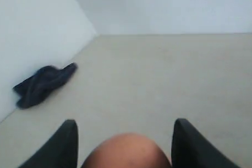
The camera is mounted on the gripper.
Side to side, the width of the dark cloth located at (x=43, y=84) is about 3.2 in.
The distance from the camera to the dark cloth located at (x=43, y=84) comes out to 30.2 in.
The span of the dark cloth located at (x=43, y=84) along its longest direction is 8.0 in.
